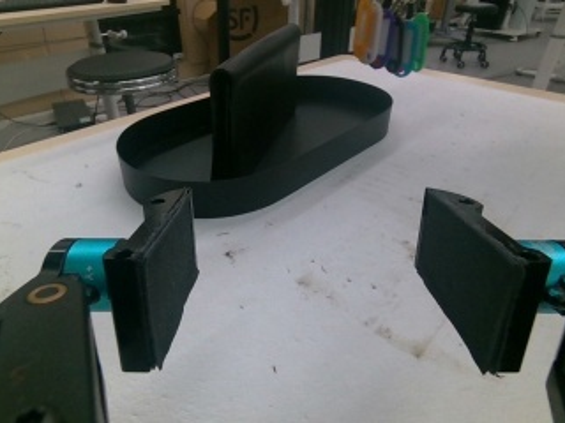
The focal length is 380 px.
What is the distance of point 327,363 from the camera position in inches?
6.95

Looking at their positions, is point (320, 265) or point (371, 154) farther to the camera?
point (371, 154)

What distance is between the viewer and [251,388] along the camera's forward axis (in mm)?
166

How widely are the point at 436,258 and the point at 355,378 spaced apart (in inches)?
3.72

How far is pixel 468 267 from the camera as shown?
86mm

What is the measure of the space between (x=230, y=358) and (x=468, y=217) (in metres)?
0.130

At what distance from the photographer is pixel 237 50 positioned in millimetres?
2490

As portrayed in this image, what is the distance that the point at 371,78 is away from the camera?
0.574 m

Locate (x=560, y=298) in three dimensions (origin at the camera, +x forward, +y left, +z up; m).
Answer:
(0.075, -0.054, -0.017)

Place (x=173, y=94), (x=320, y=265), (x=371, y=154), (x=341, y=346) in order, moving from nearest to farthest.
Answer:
(x=341, y=346) < (x=320, y=265) < (x=371, y=154) < (x=173, y=94)

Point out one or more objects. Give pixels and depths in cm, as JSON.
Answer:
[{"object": "tags", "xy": [391, 34], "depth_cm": 33.6}, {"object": "tray", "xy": [346, 113], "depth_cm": 44.6}]

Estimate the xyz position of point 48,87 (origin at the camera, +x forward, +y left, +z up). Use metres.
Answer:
(1.632, 1.018, 0.542)

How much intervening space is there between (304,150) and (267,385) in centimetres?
23.8

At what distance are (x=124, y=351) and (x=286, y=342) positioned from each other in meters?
0.121

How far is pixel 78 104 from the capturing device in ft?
6.928

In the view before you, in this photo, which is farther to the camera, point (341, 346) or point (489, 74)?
point (489, 74)

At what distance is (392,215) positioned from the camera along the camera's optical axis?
0.275 meters

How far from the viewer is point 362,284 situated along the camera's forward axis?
0.219 m
